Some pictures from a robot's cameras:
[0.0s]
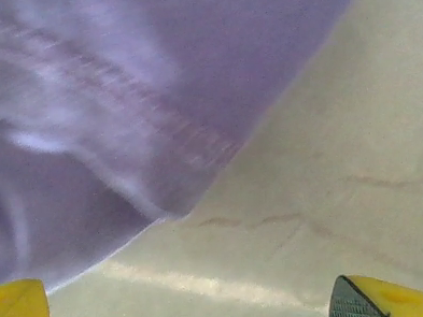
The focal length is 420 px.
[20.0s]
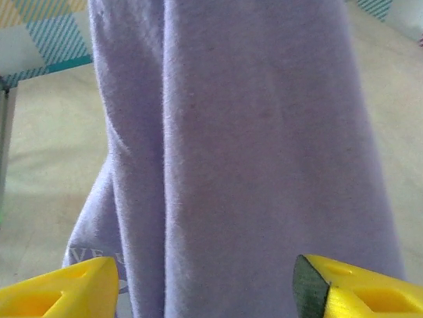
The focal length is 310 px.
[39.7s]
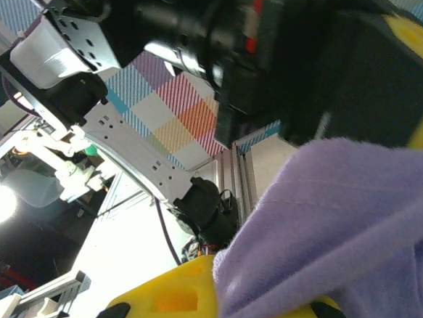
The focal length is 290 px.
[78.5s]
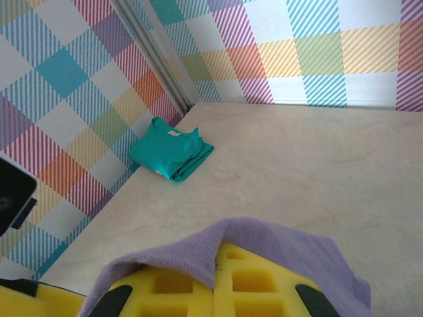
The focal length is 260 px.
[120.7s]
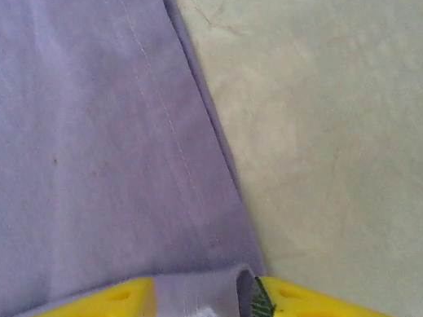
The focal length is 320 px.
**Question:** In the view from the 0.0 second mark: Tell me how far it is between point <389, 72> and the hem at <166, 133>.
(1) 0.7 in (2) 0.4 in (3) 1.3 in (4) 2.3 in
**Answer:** (4)

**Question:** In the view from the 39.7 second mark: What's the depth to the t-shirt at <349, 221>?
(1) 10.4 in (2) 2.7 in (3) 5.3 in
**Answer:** (2)

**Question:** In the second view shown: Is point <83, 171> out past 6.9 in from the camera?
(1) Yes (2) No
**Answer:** (1)

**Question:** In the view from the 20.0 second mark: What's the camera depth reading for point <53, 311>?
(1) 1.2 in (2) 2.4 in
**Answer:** (2)

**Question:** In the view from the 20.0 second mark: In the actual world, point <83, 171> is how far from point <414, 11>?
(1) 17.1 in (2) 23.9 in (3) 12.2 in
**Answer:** (2)

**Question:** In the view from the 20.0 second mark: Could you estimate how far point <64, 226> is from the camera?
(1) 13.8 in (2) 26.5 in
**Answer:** (1)

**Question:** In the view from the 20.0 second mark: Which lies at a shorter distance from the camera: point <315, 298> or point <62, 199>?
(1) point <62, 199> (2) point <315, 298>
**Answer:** (2)

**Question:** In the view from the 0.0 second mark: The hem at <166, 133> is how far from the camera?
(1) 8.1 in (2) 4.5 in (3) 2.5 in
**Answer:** (2)

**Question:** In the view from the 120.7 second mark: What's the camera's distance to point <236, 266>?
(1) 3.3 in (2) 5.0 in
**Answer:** (2)

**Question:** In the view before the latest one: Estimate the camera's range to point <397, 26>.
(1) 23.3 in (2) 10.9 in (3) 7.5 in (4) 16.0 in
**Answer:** (4)

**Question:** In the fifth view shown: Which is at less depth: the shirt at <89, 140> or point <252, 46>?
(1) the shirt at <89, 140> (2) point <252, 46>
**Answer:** (2)

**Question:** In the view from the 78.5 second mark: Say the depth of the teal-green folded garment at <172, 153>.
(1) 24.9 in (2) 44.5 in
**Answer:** (1)

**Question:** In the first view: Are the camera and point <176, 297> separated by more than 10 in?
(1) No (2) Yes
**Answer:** (1)

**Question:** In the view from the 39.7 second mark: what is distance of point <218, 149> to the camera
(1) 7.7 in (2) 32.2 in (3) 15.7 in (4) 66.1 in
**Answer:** (2)

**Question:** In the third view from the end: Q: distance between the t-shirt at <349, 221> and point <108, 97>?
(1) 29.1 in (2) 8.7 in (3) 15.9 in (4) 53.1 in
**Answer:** (1)

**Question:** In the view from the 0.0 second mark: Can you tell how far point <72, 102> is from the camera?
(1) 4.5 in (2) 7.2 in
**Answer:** (1)

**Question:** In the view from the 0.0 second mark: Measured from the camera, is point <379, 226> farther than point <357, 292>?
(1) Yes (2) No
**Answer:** (1)

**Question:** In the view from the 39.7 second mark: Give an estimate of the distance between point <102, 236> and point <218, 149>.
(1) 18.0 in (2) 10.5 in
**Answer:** (1)

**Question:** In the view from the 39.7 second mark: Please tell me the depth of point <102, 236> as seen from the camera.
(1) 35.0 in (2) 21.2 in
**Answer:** (1)

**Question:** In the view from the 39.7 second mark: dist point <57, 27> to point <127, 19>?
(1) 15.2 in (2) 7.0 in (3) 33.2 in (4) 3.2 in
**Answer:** (4)

